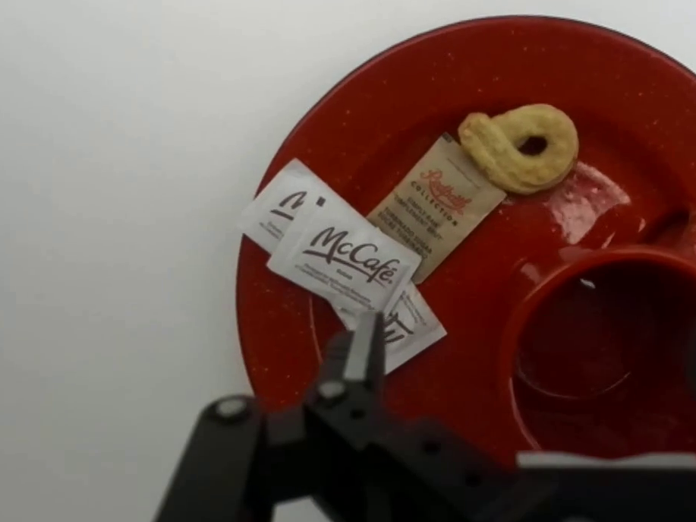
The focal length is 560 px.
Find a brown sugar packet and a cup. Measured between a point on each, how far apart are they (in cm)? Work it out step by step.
Brown sugar packet: at (444, 198), depth ≈ 27.6 cm
Cup: at (609, 305), depth ≈ 27.7 cm
Difference across the image ≈ 9.7 cm
Depth difference = 27.7 − 27.6 = 0.1 cm
Straight-line distance = √(difference across the image² + depth difference²) = √(9.7² + 0.1²) = 9.7 cm
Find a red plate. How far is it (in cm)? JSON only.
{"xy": [669, 149], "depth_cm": 25.6}
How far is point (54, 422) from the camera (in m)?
0.300
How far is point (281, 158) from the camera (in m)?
0.260
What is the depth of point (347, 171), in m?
0.268
